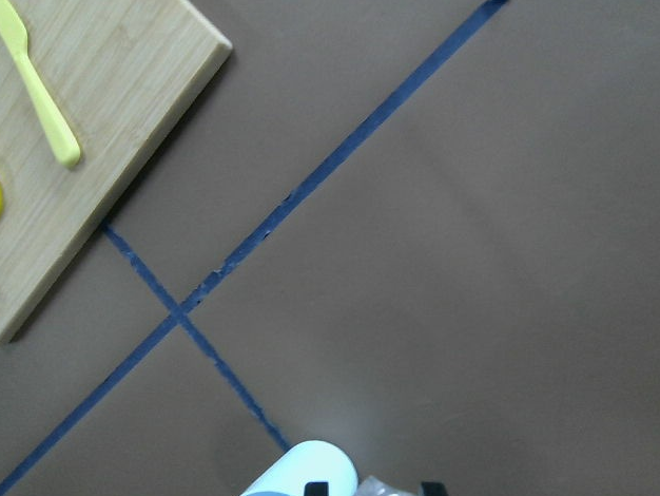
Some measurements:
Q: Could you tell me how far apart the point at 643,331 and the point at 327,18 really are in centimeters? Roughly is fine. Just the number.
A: 28
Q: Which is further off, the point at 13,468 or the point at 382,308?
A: point at 13,468
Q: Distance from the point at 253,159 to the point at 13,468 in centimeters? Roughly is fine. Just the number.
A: 37
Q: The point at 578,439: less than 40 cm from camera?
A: Yes.
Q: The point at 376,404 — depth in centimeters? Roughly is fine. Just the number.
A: 34
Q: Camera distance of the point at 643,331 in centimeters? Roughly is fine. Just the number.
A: 29
